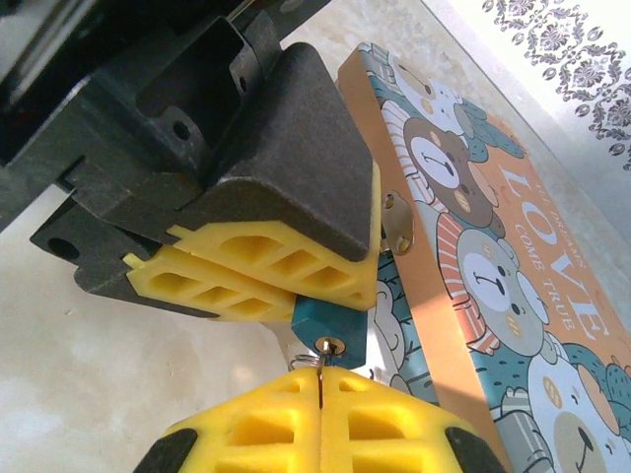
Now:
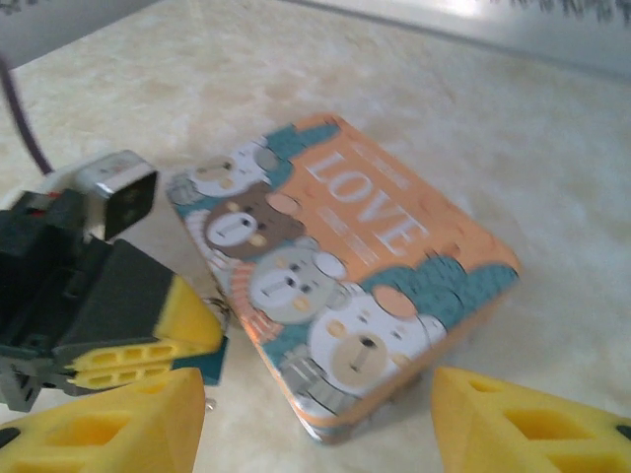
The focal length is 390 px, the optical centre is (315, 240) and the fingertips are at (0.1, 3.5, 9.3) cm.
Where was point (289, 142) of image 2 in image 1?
[482, 124]
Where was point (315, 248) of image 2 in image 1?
[516, 265]
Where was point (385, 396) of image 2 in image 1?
out of view
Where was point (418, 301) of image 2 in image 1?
[616, 413]
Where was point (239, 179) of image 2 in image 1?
[438, 114]
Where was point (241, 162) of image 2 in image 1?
[440, 98]
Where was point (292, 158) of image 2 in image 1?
[486, 142]
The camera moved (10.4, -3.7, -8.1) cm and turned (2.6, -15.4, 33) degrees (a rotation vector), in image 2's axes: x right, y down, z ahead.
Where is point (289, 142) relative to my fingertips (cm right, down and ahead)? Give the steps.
Same point in image 1: (482, 124)
Lens distortion: small
Without the rotation = (482, 124) rotated by (-2.6, 15.4, -33) degrees = (511, 16)
Disparity in x = 511 - 289 = 222 px
Pixels from centre = 511 - 315 = 196 px
Depth = (focal length · move right - pixels from centre · move ahead) / disparity = (390 · 10.4 - 196 · (-8.1)) / 222 = (4056 - (-1587.6)) / 222 = 5643.6 / 222 = 25.4 cm
Right of the camera = (x - centre x) · depth / focal length = (289 - 315) · 25.4 / 390 = -1.7 cm
Down from the camera = (y - centre y) · depth / focal length = (142 - 240) · 25.4 / 390 = -6.4 cm
Offset = (right, down, depth) - fingertips = (-1.7, -6.4, 25.4) - (0.1, 3.5, 9.3) = (-1.8, -9.9, 16.1) cm
Between the fingers? no
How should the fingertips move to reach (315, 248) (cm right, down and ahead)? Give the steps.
Same point in image 1: (516, 265)
Lens distortion: small
Without the rotation = (516, 265) rotated by (-2.6, 15.4, -33) degrees = (648, 119)
Disparity in x = 648 - 315 = 333 px
Pixels from centre = 648 - 315 = 333 px
Depth = (focal length · move right - pixels from centre · move ahead) / disparity = (390 · 10.4 - 333 · (-8.1)) / 333 = (4056 - (-2697.3)) / 333 = 6753.3 / 333 = 20.3 cm
Right of the camera = (x - centre x) · depth / focal length = (315 - 315) · 20.3 / 390 = 0.0 cm
Down from the camera = (y - centre y) · depth / focal length = (248 - 240) · 20.3 / 390 = 0.4 cm
Offset = (right, down, depth) - fingertips = (0.0, 0.4, 20.3) - (0.1, 3.5, 9.3) = (-0.1, -3.1, 11.0) cm
Between the fingers? no
